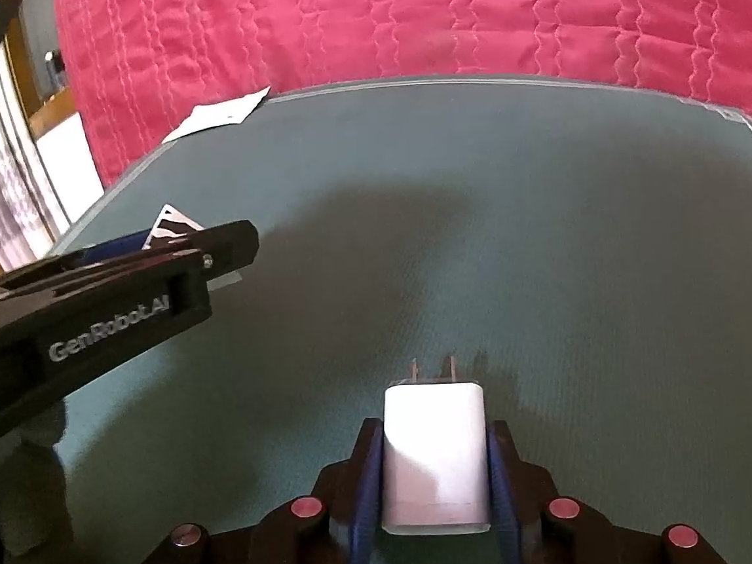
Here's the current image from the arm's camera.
### I'd like to know the width of the white plug charger. (Unit: cm) Leave out the unit.
2.9

### Please tell me the depth of the white plug charger as seen from the camera. (Unit: cm) Leave out the unit.
10.5

